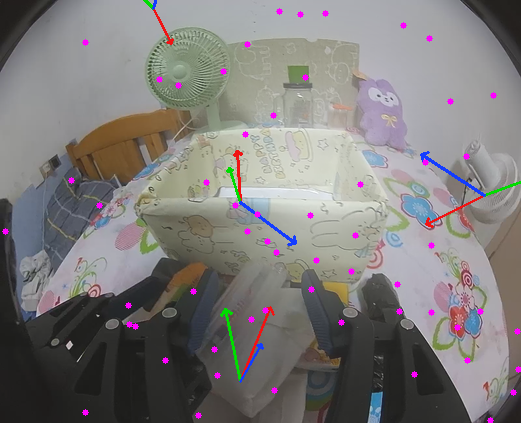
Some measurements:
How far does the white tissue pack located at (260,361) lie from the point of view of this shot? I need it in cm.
around 8.9 cm
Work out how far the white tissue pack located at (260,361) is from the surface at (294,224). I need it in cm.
around 8.6 cm
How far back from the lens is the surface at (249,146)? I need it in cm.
around 24.7 cm
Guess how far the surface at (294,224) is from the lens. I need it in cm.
around 12.9 cm
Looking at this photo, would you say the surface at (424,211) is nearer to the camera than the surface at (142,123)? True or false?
true
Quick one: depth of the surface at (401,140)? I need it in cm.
around 38.9 cm
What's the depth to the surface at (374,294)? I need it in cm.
around 13.5 cm
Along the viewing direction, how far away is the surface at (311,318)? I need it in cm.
around 8.9 cm
